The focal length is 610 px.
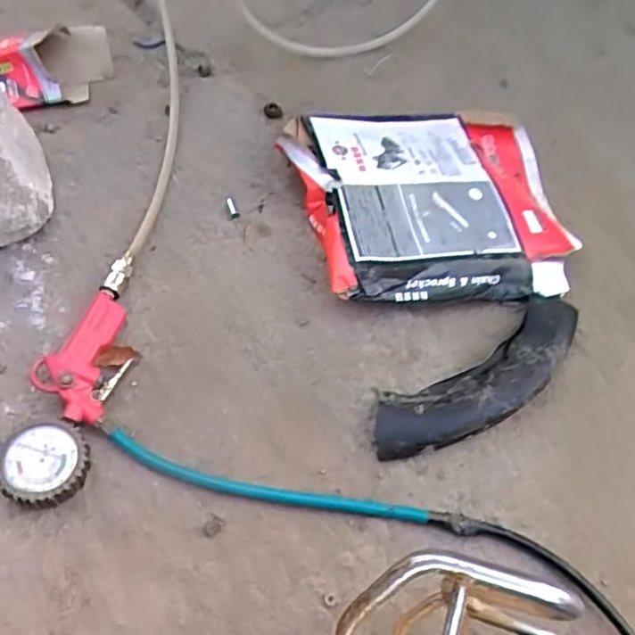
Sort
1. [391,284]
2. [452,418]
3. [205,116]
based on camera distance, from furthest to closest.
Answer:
[205,116] → [391,284] → [452,418]

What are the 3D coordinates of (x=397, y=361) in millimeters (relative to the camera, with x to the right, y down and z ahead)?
(79, 44, 601)

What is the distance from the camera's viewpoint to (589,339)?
2.064 feet

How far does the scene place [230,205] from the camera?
0.668m

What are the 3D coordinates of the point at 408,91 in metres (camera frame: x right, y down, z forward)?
(0.117, -0.289, 0.776)

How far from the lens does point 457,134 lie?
0.732m

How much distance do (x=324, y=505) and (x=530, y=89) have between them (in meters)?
0.629

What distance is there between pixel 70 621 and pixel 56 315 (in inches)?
10.97

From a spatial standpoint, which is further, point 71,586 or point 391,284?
point 391,284

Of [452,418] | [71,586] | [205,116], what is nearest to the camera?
[71,586]

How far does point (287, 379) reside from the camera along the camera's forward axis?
0.586 metres

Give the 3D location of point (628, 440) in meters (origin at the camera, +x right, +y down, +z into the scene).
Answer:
(0.293, 0.115, 0.571)

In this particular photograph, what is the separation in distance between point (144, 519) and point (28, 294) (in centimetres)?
25.7

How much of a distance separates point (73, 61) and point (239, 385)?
1.666 feet

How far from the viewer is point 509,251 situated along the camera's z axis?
0.653 metres

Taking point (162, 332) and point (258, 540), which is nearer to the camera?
point (258, 540)

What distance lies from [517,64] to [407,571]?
0.767m

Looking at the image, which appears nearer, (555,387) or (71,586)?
(71,586)

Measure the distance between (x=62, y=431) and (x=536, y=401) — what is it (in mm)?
436

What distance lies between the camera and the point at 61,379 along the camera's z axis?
53.8cm

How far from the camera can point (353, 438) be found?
22.13 inches

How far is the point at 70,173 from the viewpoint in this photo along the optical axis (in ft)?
2.242

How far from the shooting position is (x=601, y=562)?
0.522m
